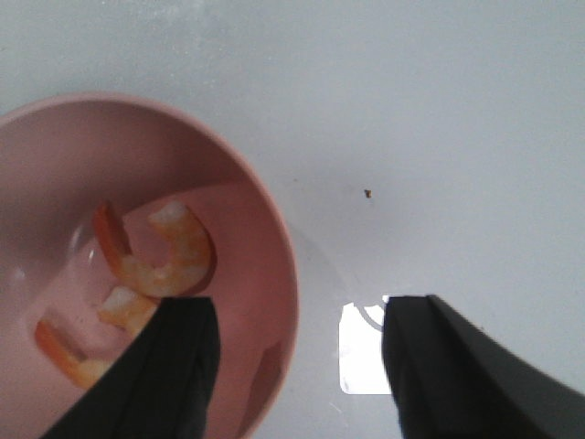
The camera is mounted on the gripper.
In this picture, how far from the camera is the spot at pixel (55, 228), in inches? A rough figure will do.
7
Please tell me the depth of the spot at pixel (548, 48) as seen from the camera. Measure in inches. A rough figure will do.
8
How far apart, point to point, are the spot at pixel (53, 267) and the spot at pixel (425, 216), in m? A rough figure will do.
0.16
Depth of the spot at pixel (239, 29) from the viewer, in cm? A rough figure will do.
20
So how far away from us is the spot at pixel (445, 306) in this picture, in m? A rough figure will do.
0.10
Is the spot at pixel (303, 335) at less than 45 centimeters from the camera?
Yes
